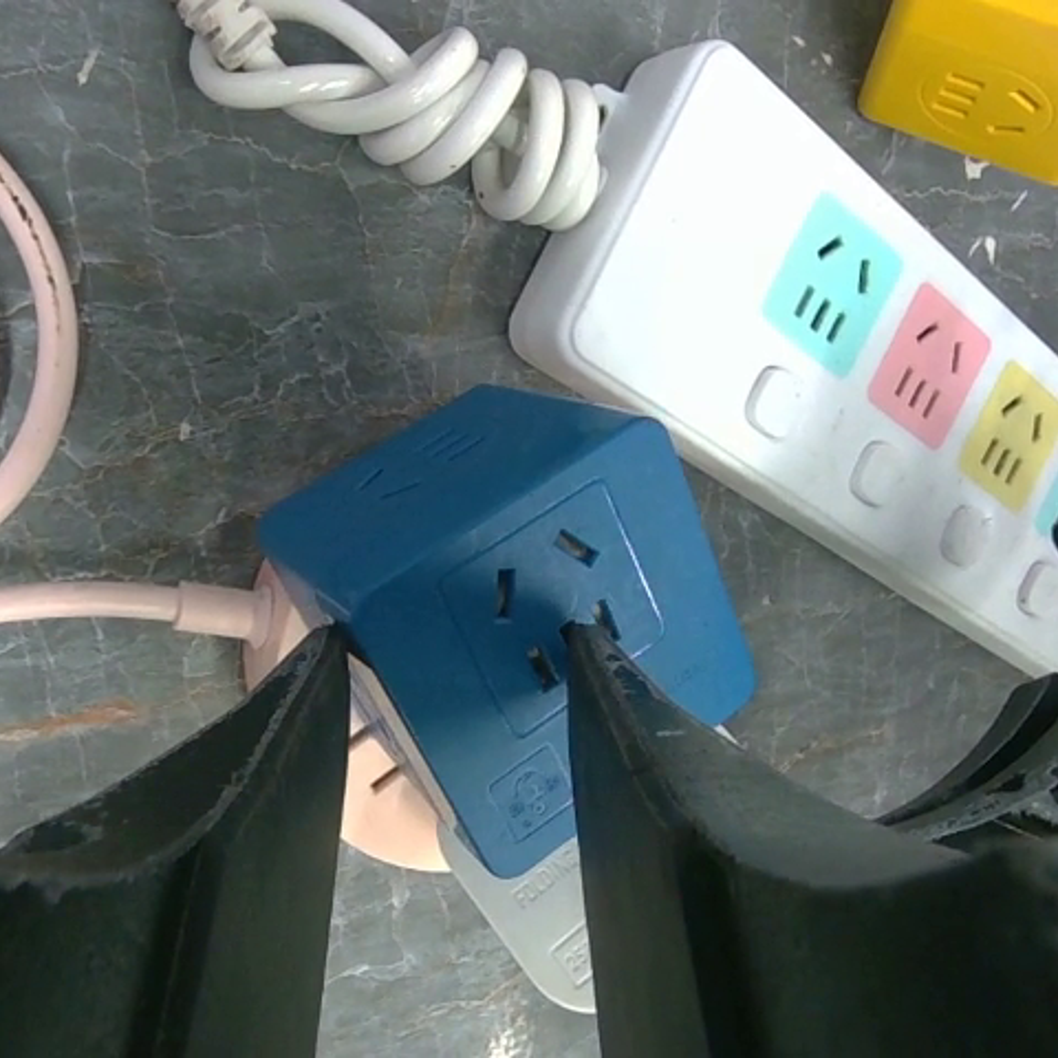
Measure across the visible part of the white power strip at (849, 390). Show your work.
Physical size: about 8.0 cm
Endpoints: (773, 511), (941, 244)
Size in pixels = sqrt((941 - 773)^2 + (511 - 244)^2) = 315 px
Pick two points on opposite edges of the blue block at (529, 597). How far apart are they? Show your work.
Physical size: about 5.7 cm
Endpoints: (390, 696), (687, 485)
Size in pixels = sqrt((687 - 390)^2 + (696 - 485)^2) = 364 px
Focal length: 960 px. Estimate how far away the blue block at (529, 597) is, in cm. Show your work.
Distance = focal length * physical size / size in pixels = 960 * 5.7 / 364 = 15.0 cm
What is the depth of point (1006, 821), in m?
0.178
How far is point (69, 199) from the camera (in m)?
0.185
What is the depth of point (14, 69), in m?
0.177
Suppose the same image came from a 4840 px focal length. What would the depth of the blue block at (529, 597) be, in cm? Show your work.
Distance = focal length * physical size / size in pixels = 4840 * 5.7 / 364 = 75.8 cm
